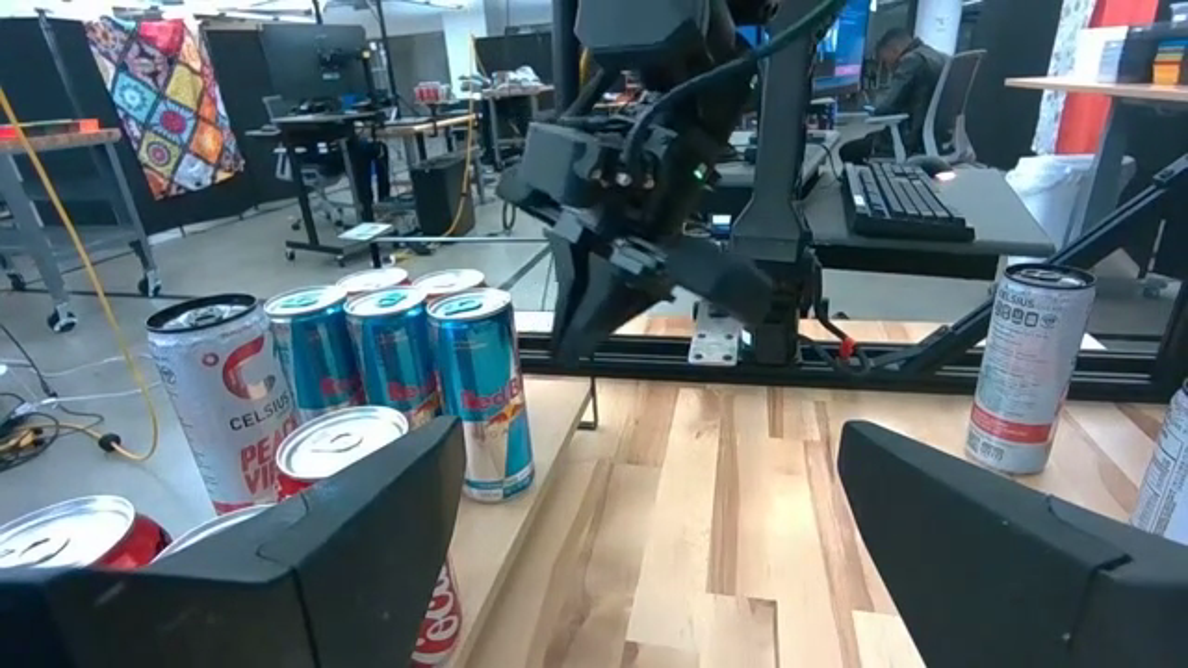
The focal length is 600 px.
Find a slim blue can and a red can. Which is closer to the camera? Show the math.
Slim blue can: at (472, 318), depth ≈ 35.8 cm
Red can: at (88, 531), depth ≈ 21.3 cm
Compare the depths: 21.3 < 35.8
Answer: red can
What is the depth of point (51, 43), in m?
3.939
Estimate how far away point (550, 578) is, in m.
0.400
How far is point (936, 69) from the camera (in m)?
3.454
